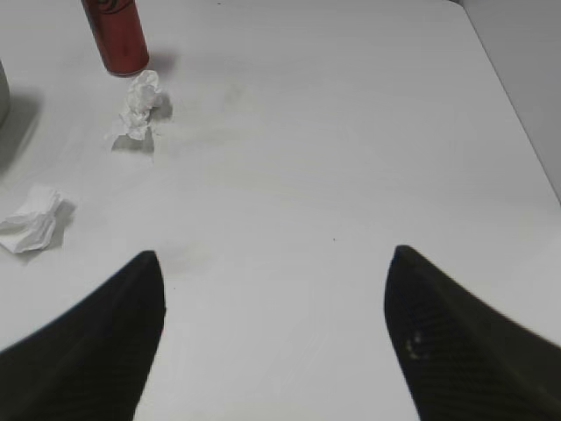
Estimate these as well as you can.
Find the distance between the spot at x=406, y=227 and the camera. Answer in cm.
40.9cm.
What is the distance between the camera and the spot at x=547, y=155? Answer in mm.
454mm.
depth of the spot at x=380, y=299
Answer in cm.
36.5cm.
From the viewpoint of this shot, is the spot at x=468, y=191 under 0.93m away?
Yep.
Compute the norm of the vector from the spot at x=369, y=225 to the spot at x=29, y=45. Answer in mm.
508mm.
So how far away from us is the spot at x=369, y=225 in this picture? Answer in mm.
410mm.
